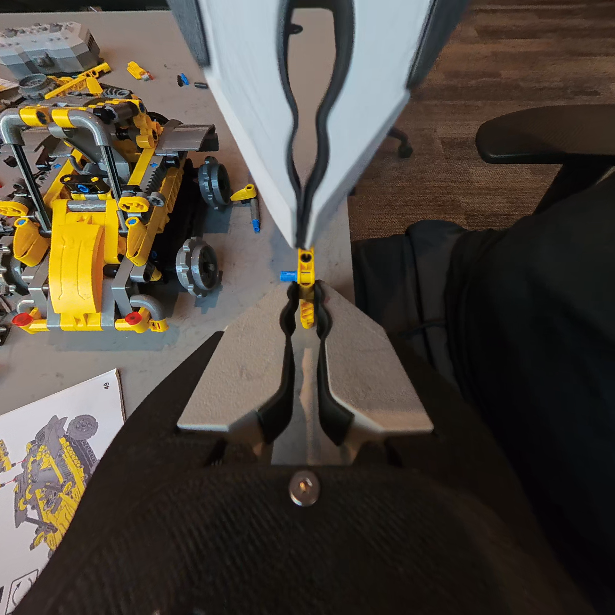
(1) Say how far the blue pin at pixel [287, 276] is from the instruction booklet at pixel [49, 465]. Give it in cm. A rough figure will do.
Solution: Roughly 17 centimetres
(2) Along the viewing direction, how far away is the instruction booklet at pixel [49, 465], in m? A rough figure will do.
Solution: Roughly 0.14 metres
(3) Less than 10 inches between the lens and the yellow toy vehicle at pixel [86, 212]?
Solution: Yes
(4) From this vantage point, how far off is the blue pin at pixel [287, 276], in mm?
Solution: Roughly 123 millimetres
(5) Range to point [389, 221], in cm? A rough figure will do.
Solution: Roughly 111 centimetres
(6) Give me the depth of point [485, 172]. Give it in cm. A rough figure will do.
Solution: Roughly 122 centimetres
